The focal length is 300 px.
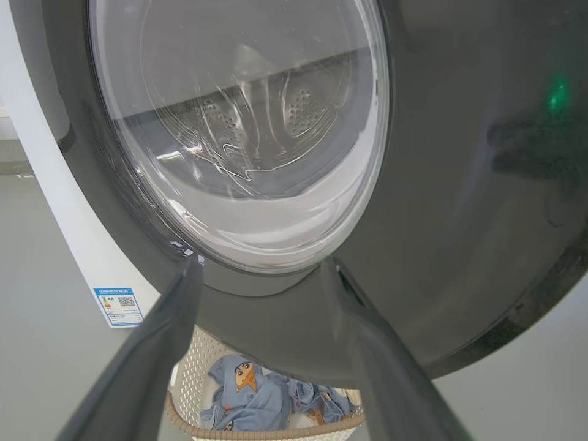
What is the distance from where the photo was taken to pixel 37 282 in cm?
67.1

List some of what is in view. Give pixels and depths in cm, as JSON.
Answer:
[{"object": "blue clothes", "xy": [247, 398], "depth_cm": 44.5}]

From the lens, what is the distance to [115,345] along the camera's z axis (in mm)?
558

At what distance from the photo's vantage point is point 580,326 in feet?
2.15

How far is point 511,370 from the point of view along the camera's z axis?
570 millimetres

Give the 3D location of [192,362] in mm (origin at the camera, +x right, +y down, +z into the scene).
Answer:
(-160, 224, 470)

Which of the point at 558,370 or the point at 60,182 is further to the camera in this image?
the point at 558,370

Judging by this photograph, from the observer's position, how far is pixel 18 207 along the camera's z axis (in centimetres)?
91.9

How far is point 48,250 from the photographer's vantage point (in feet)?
2.50

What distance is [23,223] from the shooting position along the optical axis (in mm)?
850

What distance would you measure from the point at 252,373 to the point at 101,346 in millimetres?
315

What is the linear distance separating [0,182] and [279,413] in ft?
4.38

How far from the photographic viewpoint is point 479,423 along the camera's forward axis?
493 millimetres

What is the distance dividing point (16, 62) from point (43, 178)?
0.15 m

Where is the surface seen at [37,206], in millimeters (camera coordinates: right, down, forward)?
(-849, -47, 927)

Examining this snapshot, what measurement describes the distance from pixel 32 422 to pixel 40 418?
13 millimetres

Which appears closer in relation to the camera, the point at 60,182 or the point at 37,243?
the point at 60,182

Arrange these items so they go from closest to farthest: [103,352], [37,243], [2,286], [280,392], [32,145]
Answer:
[32,145] < [280,392] < [103,352] < [2,286] < [37,243]
